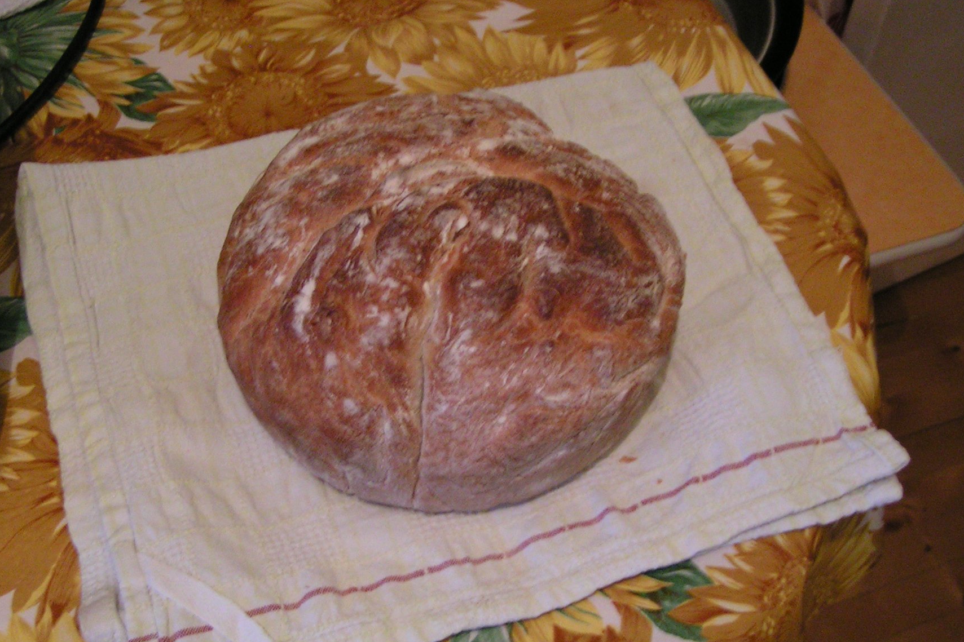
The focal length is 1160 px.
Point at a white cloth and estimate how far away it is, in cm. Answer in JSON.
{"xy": [330, 556], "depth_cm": 61.3}
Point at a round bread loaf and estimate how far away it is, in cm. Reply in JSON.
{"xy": [448, 303], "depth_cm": 57.8}
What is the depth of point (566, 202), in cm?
61.0
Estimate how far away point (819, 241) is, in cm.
72.9
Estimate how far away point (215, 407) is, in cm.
66.3
